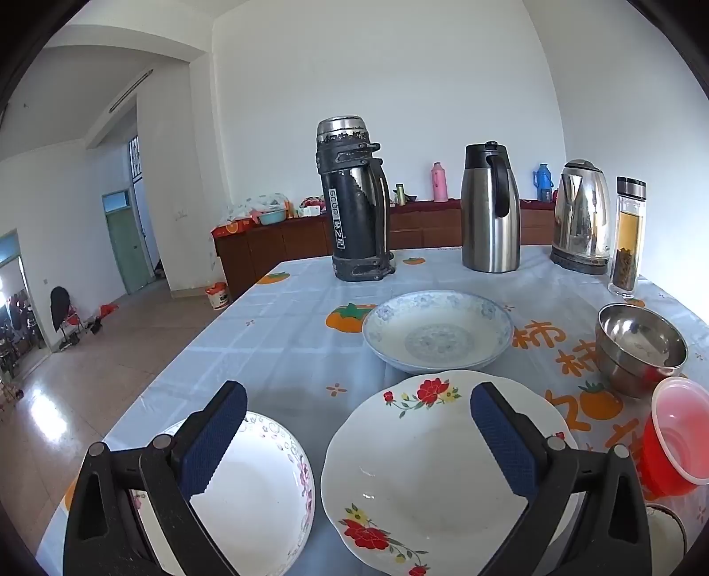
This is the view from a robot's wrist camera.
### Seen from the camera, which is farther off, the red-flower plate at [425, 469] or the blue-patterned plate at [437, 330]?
the blue-patterned plate

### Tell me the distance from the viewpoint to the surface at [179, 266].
approx. 318.7 cm

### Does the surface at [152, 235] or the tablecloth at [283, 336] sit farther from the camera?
the surface at [152, 235]

